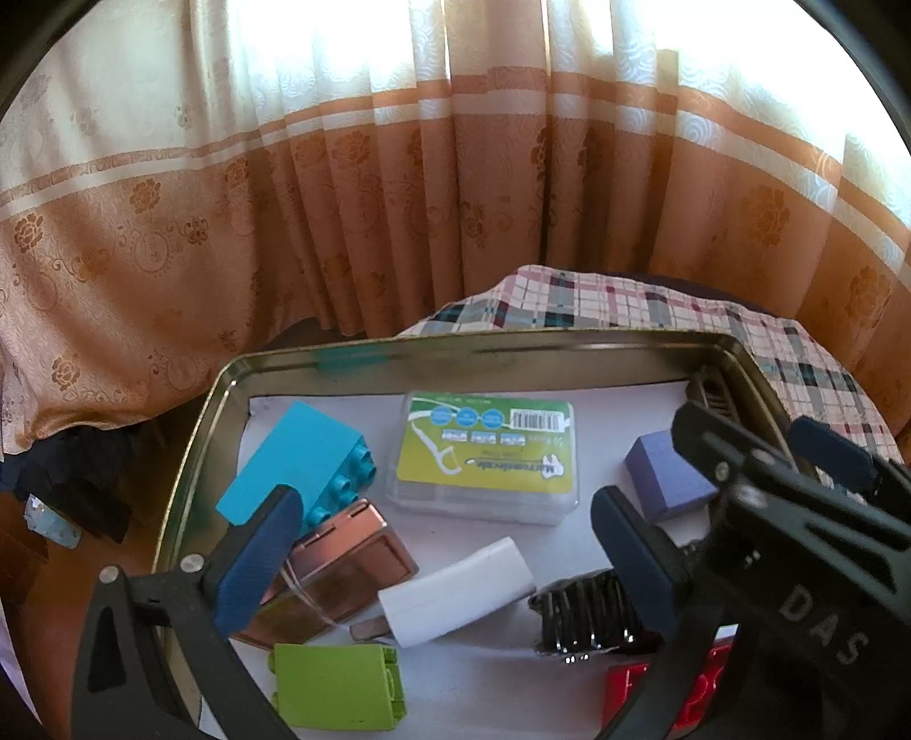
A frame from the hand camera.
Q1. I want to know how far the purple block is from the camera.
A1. 0.13 m

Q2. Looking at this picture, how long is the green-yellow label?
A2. 0.07 m

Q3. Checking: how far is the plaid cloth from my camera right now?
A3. 0.25 m

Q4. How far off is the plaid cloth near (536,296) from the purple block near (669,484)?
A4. 0.17 m

